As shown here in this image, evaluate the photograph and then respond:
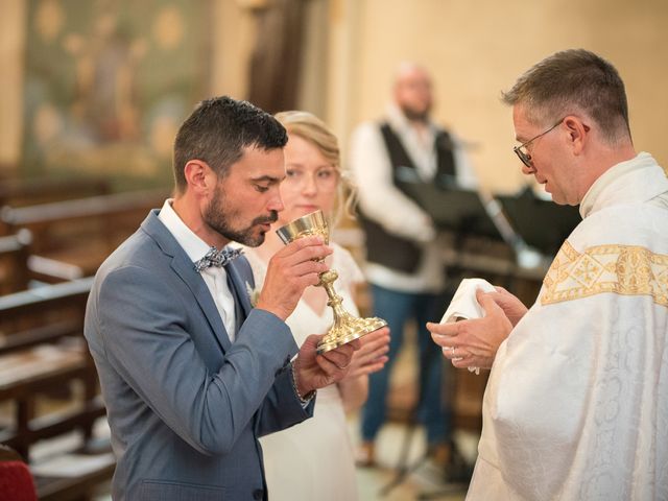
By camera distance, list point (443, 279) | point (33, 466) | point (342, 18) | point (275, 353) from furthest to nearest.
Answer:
point (342, 18)
point (443, 279)
point (33, 466)
point (275, 353)

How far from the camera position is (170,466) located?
212cm

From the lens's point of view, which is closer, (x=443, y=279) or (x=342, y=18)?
(x=443, y=279)

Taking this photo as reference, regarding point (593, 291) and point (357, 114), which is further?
point (357, 114)

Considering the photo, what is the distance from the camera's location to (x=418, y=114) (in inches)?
224

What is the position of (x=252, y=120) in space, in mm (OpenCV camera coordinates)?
(-187, -296, 2172)

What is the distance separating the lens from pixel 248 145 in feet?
7.07

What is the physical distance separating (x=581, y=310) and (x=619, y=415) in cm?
24

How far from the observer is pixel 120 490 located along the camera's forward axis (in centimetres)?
217

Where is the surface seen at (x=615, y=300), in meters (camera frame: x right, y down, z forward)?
(0.62, 0.11, 2.11)

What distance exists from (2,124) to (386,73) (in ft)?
14.5

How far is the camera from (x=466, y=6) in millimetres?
8305

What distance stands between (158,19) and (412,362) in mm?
4593

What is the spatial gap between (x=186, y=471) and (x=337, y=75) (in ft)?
23.6

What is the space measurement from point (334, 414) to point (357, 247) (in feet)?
18.1

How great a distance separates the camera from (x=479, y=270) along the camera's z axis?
243 inches

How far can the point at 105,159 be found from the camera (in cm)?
1016

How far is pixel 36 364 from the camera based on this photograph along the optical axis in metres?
4.96

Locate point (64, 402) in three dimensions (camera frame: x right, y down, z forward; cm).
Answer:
(-178, 100, 628)

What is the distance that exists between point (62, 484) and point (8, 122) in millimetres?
7230

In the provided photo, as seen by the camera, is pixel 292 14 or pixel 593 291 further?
pixel 292 14

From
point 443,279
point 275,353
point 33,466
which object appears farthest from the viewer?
point 443,279

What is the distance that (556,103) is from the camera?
7.28 ft
